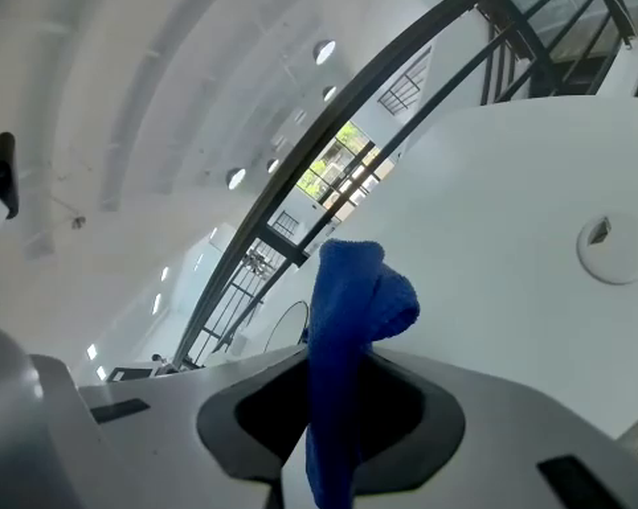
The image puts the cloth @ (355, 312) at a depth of 3.6 inches.
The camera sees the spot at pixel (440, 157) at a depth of 13.4 inches.
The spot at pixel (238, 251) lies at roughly 33.5 inches from the camera.
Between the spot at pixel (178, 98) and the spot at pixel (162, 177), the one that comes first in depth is the spot at pixel (178, 98).
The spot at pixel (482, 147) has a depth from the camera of 9.4 inches.
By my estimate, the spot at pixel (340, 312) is 3.6 inches from the camera.
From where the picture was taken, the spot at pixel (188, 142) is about 141.5 inches away.
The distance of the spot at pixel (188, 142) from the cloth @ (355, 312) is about 201.2 inches.
